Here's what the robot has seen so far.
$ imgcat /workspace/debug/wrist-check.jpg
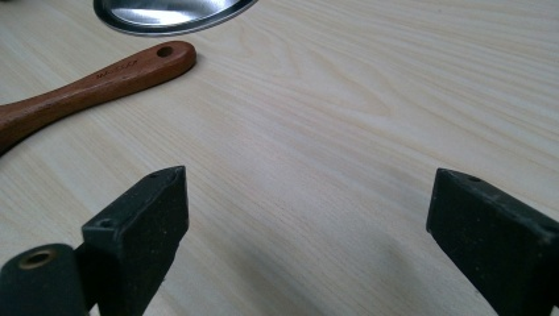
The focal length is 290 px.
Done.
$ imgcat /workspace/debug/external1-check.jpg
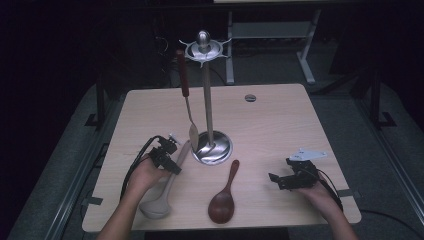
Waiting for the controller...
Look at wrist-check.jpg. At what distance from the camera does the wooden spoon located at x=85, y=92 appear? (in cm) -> 16.3 centimeters
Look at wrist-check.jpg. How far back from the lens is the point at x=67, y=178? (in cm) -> 14.6 centimeters
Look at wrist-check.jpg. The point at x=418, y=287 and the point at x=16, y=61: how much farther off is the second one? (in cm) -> 9.5 centimeters
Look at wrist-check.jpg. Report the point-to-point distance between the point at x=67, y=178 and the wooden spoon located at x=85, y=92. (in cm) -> 5.1 centimeters
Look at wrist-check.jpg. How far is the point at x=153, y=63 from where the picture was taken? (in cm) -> 16.9 centimeters
